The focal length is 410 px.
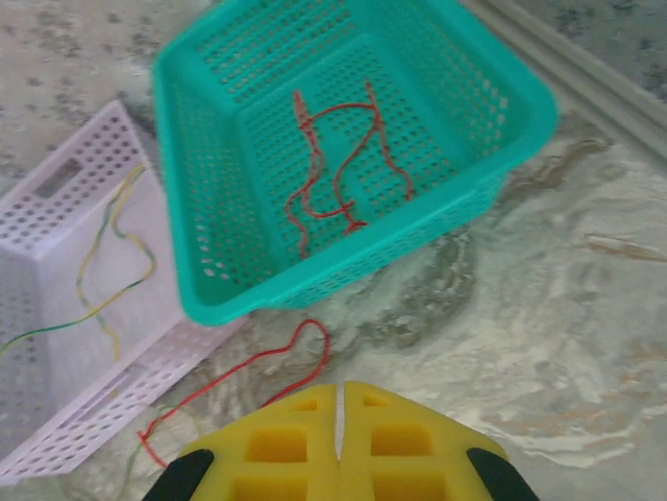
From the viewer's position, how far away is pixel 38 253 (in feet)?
1.795

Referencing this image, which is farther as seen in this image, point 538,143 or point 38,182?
point 38,182

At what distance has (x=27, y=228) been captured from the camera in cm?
52.3

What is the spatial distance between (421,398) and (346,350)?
0.069 m

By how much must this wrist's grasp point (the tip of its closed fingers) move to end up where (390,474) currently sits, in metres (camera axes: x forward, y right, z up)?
(-0.035, 0.007, 0.003)

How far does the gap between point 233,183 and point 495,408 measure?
0.305 meters

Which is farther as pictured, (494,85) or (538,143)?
(494,85)

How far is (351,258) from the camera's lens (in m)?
0.238

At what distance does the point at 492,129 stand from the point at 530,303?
0.409 feet

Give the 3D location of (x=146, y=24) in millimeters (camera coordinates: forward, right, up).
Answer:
(447, -209, 251)

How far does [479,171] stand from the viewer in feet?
0.732

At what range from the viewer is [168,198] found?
1.064 ft

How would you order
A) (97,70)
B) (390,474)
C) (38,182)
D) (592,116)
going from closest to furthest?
(390,474)
(592,116)
(97,70)
(38,182)

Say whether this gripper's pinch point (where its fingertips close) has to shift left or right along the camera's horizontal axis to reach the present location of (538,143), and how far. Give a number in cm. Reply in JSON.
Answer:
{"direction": "right", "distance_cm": 10.8}

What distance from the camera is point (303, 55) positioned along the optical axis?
47.5cm

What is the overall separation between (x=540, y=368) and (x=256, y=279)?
222 millimetres

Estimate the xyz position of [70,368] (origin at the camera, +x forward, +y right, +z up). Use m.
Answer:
(0.438, -0.288, -0.128)

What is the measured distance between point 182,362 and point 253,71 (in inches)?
13.03

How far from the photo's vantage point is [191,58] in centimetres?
44.4

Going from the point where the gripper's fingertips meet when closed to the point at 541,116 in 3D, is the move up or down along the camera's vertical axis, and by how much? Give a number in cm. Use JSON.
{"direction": "up", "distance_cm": 10.9}

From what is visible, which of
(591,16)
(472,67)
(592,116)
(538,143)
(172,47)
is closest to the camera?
(538,143)

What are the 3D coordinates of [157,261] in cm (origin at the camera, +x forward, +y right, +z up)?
(45.3, -19.8, -1.2)

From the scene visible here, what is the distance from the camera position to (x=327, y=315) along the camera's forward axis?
344 millimetres

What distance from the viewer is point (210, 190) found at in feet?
1.195

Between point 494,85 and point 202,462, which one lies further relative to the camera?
point 494,85

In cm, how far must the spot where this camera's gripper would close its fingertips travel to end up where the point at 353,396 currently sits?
1.2

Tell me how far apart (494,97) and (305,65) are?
28.3cm
